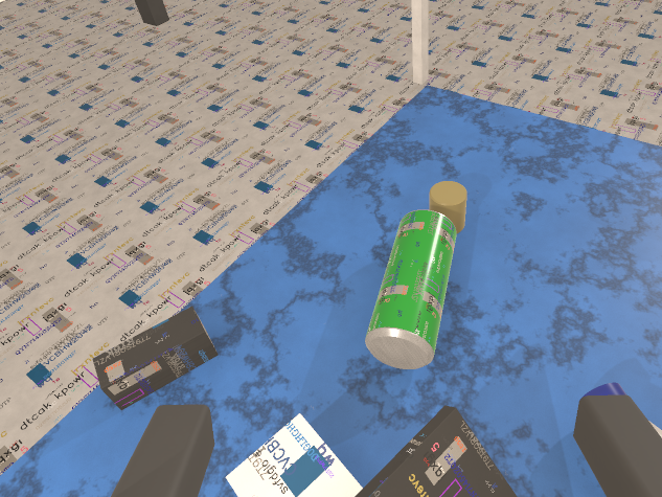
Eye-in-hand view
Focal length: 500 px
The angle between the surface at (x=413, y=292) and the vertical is 79°.
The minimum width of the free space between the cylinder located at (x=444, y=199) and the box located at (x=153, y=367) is 23.0 cm.
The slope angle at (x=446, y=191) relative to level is 0°.
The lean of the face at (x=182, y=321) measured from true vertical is 90°.
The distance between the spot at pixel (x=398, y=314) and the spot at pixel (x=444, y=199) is 14.1 cm.
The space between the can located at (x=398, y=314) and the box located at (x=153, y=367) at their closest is 12.6 cm.
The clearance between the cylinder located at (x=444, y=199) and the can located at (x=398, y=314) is 1.6 cm.
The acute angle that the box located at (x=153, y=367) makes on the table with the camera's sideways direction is 31°.
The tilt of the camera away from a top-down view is 43°.
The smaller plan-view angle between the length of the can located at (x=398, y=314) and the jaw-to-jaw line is 73°.
